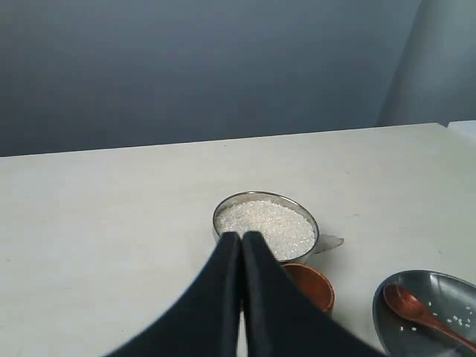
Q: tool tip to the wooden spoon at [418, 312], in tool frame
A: Right 222 millimetres, down 261 millimetres and forward 262 millimetres
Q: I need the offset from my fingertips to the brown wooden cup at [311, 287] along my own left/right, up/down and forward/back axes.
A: Right 80 millimetres, down 199 millimetres and forward 230 millimetres
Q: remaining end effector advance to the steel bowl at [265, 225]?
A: 341 millimetres
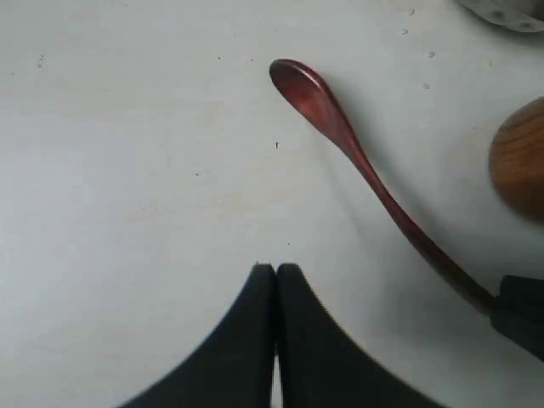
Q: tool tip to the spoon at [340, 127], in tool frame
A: Right 38 millimetres, up 19 millimetres and forward 131 millimetres
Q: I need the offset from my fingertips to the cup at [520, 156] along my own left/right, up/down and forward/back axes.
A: Right 124 millimetres, up 11 millimetres and forward 103 millimetres
